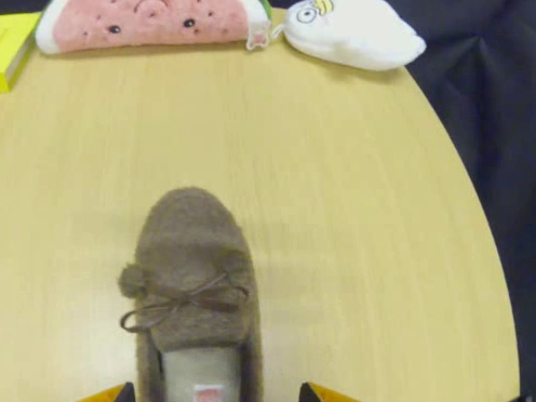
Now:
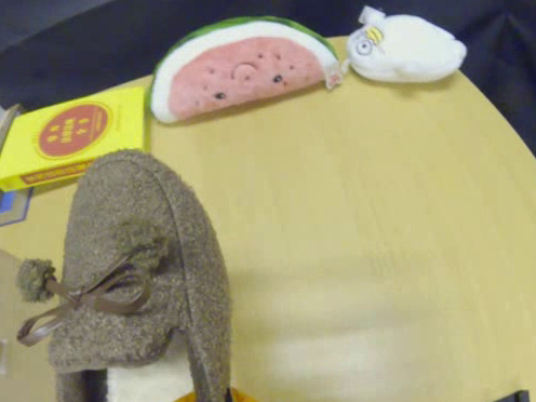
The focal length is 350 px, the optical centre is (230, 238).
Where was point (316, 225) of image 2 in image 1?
hidden
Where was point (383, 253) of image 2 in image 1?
[252, 250]
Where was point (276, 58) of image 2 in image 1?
[195, 0]
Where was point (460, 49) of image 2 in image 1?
[419, 44]
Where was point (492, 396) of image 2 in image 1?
out of view
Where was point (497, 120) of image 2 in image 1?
[437, 128]
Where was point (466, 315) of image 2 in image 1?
[353, 349]
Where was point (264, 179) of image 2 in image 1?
[124, 132]
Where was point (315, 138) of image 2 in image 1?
[206, 97]
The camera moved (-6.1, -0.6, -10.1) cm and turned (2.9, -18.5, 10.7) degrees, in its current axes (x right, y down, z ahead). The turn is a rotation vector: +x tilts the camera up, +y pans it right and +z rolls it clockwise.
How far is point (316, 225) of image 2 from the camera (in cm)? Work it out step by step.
Match in image 1: hidden, so can't triangulate
Depth by eye ~ 41.4 cm
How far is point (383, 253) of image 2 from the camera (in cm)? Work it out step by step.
Match in image 1: (252, 250)
Lens distortion: too large to triangulate
Depth by eye ~ 37.8 cm
